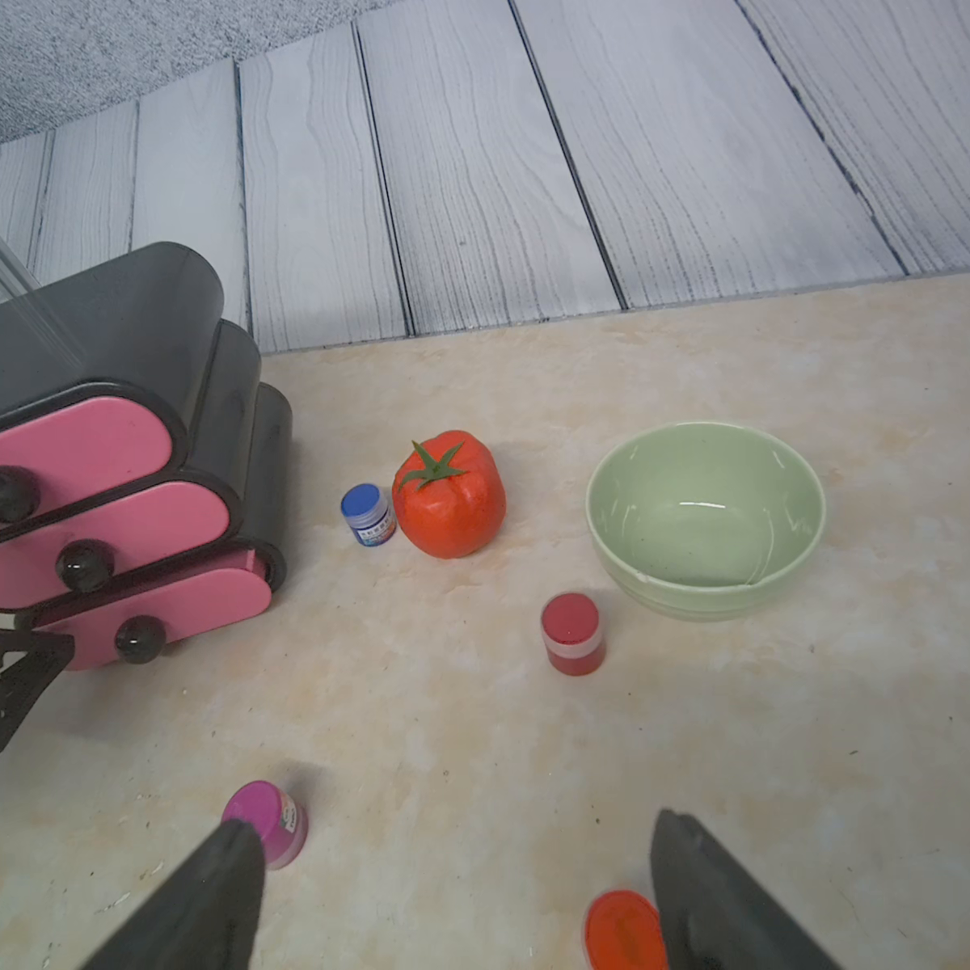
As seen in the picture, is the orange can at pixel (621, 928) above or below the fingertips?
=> Below
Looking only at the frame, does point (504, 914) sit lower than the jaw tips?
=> Yes
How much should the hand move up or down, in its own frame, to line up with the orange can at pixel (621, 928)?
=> Down 13.3 centimeters
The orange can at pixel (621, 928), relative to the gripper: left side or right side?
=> Right
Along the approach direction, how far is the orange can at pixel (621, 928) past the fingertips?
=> 5.6 centimeters
